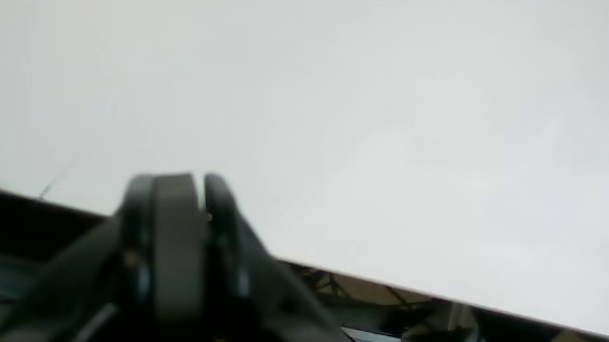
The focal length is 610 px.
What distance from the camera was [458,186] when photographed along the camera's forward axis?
184 millimetres

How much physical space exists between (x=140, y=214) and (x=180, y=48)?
0.293 feet

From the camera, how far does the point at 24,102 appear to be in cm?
16.9

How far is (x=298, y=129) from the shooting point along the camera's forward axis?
0.589 ft

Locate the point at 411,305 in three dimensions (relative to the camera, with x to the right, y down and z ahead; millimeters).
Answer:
(145, 191, 888)

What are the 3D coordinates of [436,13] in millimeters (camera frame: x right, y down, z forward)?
(35, -43, 189)

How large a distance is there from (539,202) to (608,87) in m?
0.037

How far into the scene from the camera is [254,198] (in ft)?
0.575

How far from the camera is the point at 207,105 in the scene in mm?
177

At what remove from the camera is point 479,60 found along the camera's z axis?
0.189 m

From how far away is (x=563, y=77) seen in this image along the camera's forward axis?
0.192 m

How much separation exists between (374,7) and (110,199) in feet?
0.304

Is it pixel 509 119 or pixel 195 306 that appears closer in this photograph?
pixel 195 306

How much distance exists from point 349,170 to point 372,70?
0.029m

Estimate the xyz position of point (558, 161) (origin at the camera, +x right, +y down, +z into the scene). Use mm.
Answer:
(68, -1, 189)

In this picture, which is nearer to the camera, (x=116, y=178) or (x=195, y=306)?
(x=195, y=306)

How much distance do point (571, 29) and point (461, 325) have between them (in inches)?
28.58

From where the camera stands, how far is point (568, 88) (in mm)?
192

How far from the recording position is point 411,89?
0.185 meters
